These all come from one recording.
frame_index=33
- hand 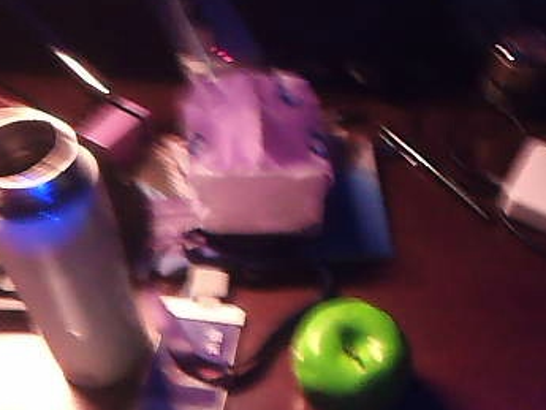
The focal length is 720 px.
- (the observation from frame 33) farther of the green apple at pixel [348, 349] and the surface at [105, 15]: the surface at [105, 15]
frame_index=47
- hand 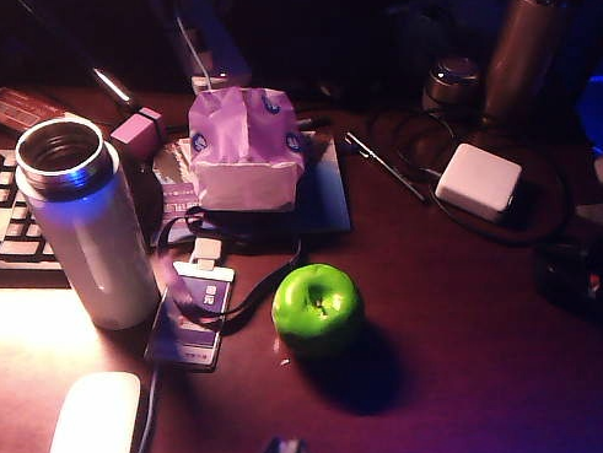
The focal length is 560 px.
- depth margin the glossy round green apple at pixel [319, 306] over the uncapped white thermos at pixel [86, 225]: 6.3 centimeters
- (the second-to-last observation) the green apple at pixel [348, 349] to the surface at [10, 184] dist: 22.2 centimeters
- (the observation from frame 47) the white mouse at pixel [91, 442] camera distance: 44.9 centimeters
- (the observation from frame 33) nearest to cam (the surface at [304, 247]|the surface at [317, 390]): the surface at [317, 390]
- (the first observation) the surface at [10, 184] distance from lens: 39.2 centimeters
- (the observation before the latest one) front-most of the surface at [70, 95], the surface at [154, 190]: the surface at [154, 190]
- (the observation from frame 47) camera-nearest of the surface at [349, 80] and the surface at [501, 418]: the surface at [501, 418]
